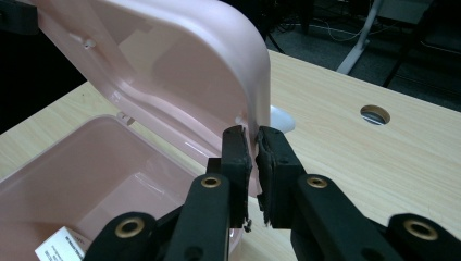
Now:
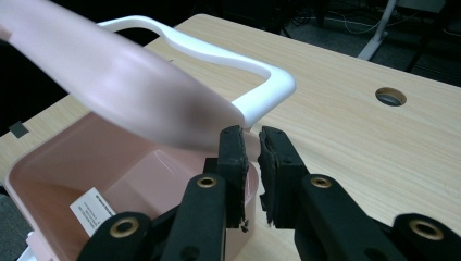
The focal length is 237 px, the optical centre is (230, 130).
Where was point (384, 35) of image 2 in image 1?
[366, 43]
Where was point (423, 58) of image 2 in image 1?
[402, 66]
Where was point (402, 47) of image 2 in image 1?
[383, 55]
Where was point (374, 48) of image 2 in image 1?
[357, 56]
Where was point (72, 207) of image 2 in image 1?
[37, 251]
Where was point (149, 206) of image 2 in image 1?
hidden
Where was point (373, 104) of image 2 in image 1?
[358, 123]
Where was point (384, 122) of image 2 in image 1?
[369, 141]
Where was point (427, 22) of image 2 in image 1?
[406, 31]
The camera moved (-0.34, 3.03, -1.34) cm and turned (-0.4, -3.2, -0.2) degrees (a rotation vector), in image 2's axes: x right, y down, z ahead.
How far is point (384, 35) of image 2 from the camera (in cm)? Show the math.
In image 1: (366, 43)
Lens distortion: small
With the camera's turn undone = (366, 43) rotated by (0.4, 3.2, 0.2) degrees = (385, 39)
Parallax in y = 39 − 35 = 4 px, too small to triangulate
Depth ≈ 155.5 cm
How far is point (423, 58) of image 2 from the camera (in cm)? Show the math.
In image 1: (402, 66)
Lens distortion: small
With the camera's turn undone = (402, 66) rotated by (0.4, 3.2, 0.2) degrees = (424, 62)
Parallax in y = 62 − 58 = 4 px, too small to triangulate
Depth ≈ 143.1 cm
